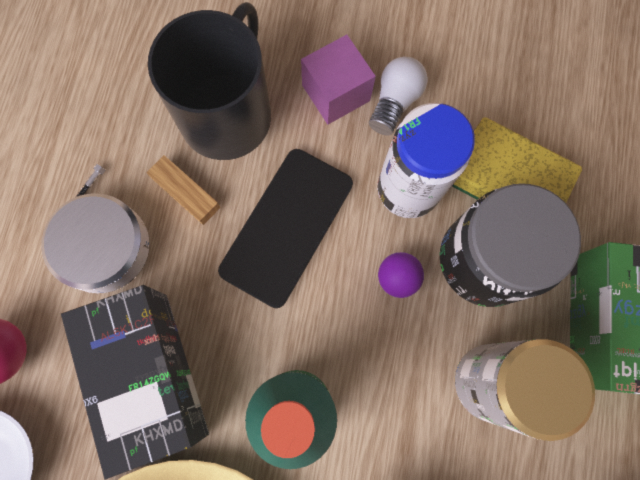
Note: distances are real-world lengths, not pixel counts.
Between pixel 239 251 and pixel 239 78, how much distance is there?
0.174 meters

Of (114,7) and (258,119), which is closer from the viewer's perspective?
(258,119)

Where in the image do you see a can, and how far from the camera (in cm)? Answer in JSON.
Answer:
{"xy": [95, 243], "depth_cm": 47.3}

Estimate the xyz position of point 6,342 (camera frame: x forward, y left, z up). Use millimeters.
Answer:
(445, 253, -83)

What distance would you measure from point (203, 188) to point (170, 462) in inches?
9.47

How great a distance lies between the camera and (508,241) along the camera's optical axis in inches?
16.16

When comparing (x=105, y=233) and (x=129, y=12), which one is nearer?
(x=105, y=233)

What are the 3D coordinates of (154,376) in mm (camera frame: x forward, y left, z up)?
(414, 124, -102)

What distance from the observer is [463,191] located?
20.46 inches

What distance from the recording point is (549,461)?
1.551 ft

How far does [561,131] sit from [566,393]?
0.913 feet

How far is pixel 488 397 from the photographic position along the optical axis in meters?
0.391

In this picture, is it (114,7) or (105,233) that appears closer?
(105,233)

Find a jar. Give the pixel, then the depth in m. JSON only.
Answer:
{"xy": [510, 246], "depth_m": 0.410}

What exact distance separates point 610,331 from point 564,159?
16.2 cm

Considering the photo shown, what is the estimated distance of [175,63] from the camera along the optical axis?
0.485 m

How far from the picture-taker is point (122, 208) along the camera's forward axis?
48.0cm

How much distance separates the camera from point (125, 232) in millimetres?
475

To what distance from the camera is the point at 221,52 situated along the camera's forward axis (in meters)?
0.502
